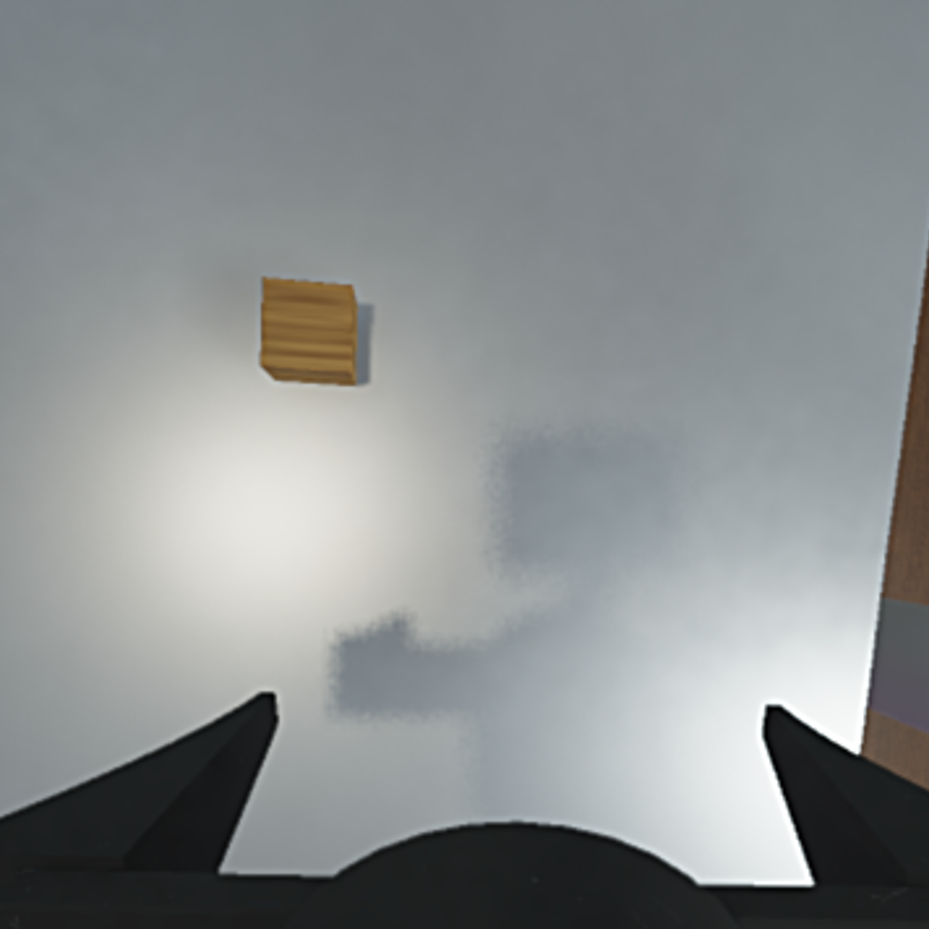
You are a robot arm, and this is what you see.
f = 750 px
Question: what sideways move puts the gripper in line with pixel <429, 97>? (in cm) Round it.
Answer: left by 3 centimetres

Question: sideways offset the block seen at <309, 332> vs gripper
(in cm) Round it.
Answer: left by 7 centimetres

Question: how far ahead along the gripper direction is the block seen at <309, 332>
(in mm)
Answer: 121 millimetres

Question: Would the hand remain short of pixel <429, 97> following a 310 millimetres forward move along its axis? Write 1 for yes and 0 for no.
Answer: 0

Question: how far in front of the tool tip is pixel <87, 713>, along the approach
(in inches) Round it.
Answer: 4 inches

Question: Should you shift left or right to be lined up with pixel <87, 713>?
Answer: left

